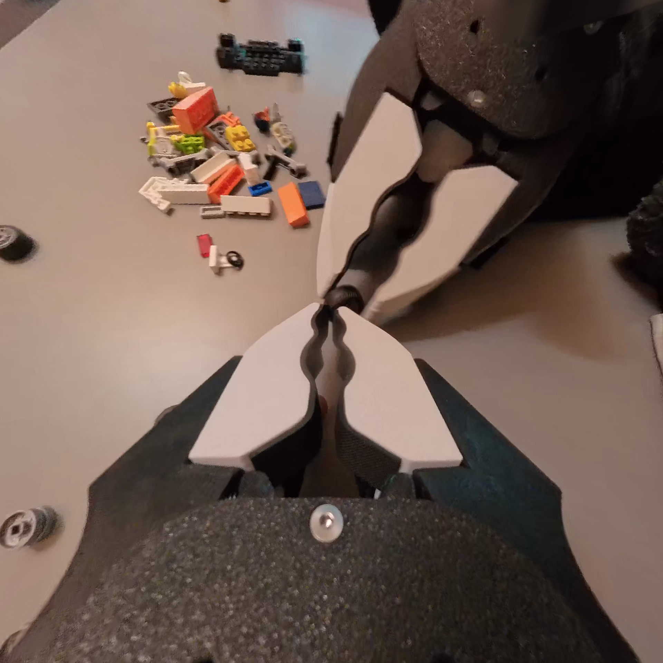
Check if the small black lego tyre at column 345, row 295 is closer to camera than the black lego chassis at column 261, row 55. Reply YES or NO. YES
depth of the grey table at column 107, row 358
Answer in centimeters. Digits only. 15.4
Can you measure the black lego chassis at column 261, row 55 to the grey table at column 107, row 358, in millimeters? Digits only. 312
